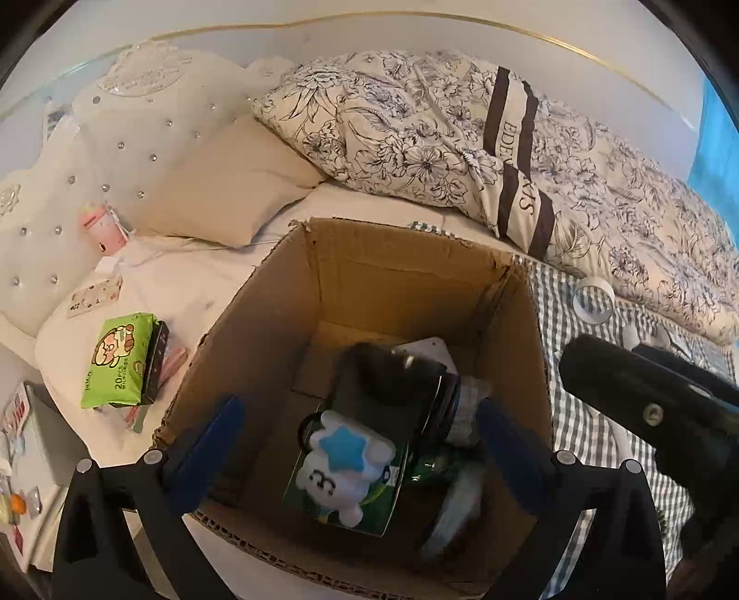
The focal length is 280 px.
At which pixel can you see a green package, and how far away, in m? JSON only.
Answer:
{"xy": [388, 503], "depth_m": 0.161}

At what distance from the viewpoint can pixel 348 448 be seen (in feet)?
0.560

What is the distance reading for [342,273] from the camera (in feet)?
0.972

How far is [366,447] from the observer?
0.172m

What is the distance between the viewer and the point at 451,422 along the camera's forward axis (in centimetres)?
19.5

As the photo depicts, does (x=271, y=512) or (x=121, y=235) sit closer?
(x=271, y=512)

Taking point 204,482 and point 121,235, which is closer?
point 204,482

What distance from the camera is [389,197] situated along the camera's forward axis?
598 mm

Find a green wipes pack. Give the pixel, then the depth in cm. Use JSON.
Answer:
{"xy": [118, 360], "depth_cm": 23.0}

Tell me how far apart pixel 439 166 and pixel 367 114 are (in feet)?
0.626

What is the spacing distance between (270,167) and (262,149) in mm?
68

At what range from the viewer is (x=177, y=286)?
418 mm

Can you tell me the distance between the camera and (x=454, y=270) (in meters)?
0.256

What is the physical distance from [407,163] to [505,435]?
0.520 m

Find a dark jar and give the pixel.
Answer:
[407, 378]

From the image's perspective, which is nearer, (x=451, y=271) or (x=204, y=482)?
(x=204, y=482)

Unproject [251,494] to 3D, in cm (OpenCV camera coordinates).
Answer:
(-10.5, 17.5, 22.4)

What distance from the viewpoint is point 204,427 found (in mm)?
78

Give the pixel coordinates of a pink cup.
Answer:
[104,225]

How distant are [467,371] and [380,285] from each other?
0.140 meters

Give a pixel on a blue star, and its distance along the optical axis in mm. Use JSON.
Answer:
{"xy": [347, 465], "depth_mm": 164}

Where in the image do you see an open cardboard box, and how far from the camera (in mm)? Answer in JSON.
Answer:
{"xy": [415, 276], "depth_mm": 275}

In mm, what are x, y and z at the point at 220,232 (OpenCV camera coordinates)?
(-251, -151, 456)
